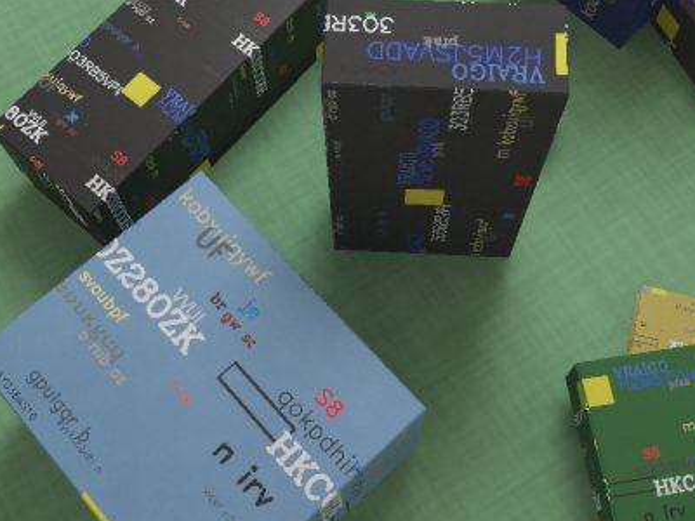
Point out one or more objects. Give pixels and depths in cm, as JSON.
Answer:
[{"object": "box", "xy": [438, 120], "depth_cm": 40.2}]

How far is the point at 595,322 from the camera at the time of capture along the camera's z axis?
0.533m

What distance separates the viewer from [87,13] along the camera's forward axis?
597mm

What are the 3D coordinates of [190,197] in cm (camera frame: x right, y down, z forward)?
(-6.8, -2.8, 46.1)

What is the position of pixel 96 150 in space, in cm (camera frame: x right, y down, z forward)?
(-11.8, -5.2, 49.7)

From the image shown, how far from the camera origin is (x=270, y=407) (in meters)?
0.431

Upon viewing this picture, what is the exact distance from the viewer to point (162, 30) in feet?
1.699

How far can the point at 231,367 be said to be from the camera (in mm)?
436

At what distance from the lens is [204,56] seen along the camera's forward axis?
1.682 feet

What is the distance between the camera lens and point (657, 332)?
51.6cm

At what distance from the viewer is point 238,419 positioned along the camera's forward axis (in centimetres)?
42.9
